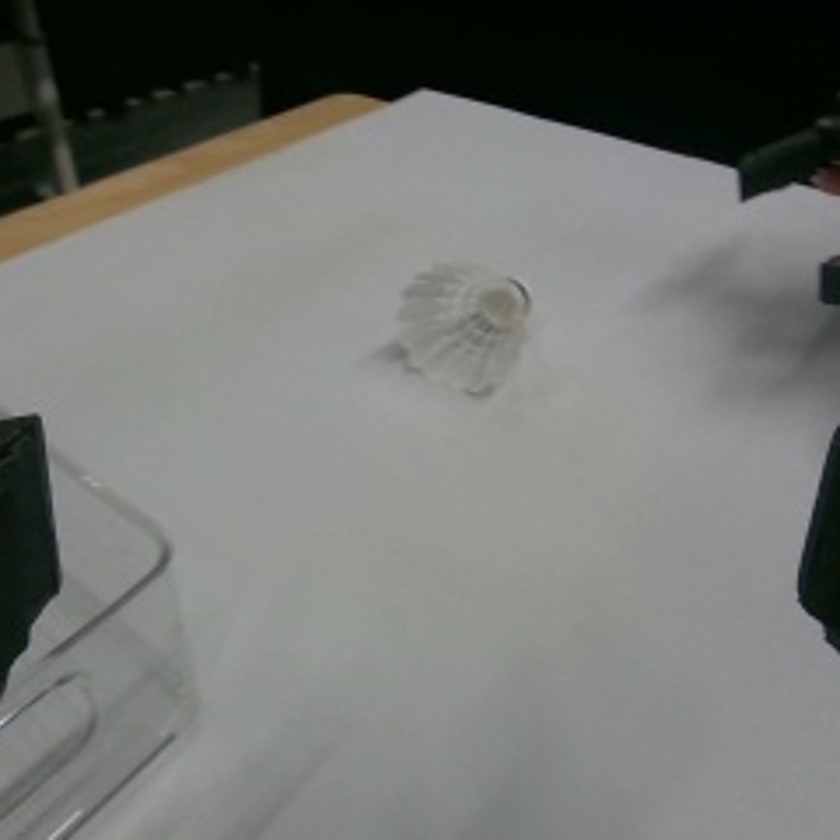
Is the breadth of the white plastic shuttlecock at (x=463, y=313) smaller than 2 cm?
Nope
